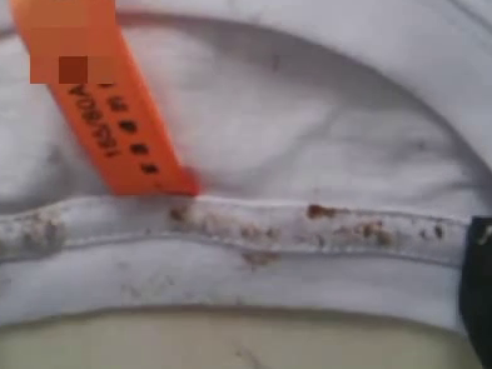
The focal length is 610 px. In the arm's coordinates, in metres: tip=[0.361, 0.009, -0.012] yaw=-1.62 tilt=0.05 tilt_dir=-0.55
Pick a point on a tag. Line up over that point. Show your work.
Tag: pixel (95, 86)
Going straight down, the gripper lands at: (227, 261)
Error right in the image ≈ -0.021 m
Error up in the image ≈ 0.041 m
Image right, in the arm's axes = (cos(yaw), sin(yaw)) = (cos(-1.62), sin(-1.62)) = (-0.049, -0.999)
Image up, in the arm's axes = (-sin(yaw), cos(yaw)) = (0.999, -0.049)
Move = error right × image right + error up × image up = -0.021 × (-0.049, -0.999) + 0.041 × (0.999, -0.049) = (0.042, 0.019) m
Target = tip + move = (0.361, 0.009) + (0.042, 0.019) = (0.403, 0.028) m
Distance to move = √(0.042² + 0.019²) = 0.046 m
Lined up to begin with (within 0.02 m)? 0.046 ≥ 0.02, so no
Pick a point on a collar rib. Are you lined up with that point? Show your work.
Collar rib: pixel (234, 238)
Going straight down, the gripper lands at: (227, 261)
Error right in the image ≈ 0.001 m
Error up in the image ≈ 0.009 m
Image right, in the arm's axes = (cos(yaw), sin(yaw)) = (cos(-1.62), sin(-1.62)) = (-0.049, -0.999)
Image up, in the arm's axes = (-sin(yaw), cos(yaw)) = (0.999, -0.049)
Move = error right × image right + error up × image up = 0.001 × (-0.049, -0.999) + 0.009 × (0.999, -0.049) = (0.009, -0.001) m
Target = tip + move = (0.361, 0.009) + (0.009, -0.001) = (0.370, 0.008) m
Distance to move = √(0.009² + (-0.001)²) = 0.009 m
Lined up (within 0.02 m)? 0.009 < 0.02, so yes
